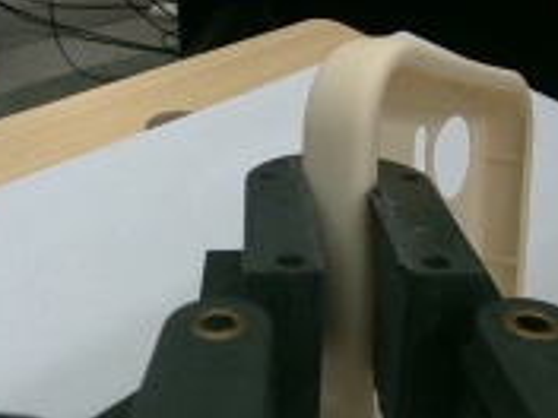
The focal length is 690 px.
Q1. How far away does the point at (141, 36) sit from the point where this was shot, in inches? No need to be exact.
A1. 78 in

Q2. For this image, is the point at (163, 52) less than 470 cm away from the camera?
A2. yes

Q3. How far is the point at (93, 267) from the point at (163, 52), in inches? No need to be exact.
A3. 64 in

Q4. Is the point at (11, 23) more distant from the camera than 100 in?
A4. no

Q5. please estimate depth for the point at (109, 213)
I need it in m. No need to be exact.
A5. 0.39 m

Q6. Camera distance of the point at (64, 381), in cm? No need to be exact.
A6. 30 cm

